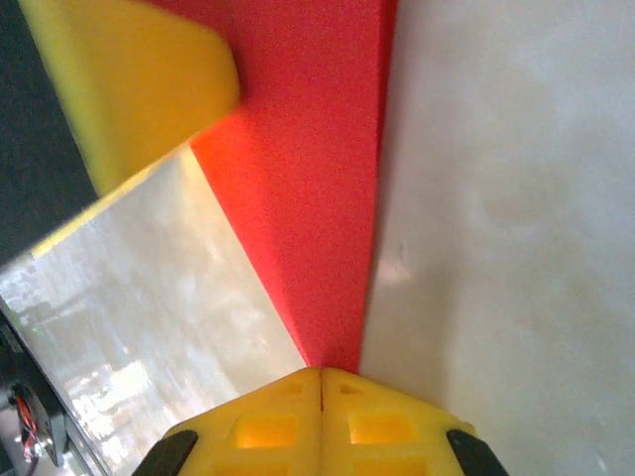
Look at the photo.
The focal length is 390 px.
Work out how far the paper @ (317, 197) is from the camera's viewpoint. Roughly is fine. approximately 8 cm
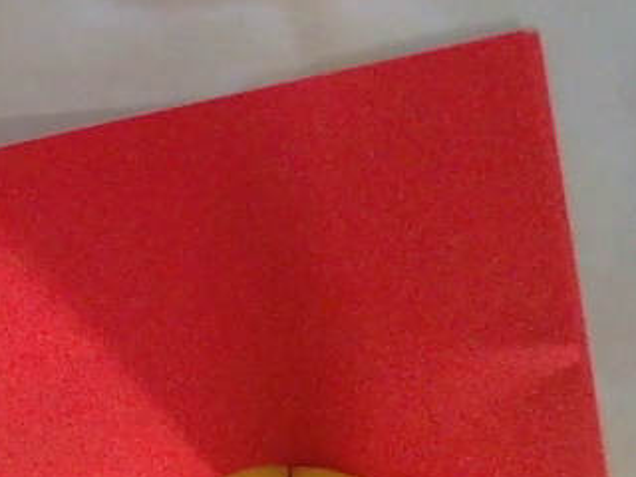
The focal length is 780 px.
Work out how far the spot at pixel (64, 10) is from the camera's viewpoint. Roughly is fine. approximately 9 cm
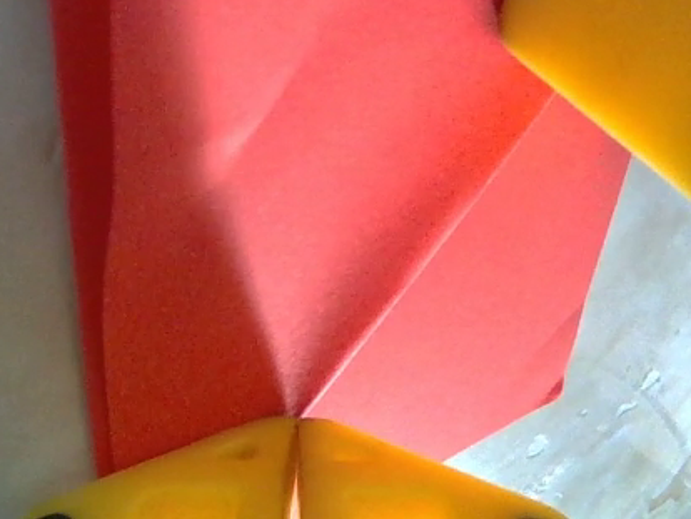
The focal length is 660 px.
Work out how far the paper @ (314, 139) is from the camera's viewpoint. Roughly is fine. approximately 7 cm
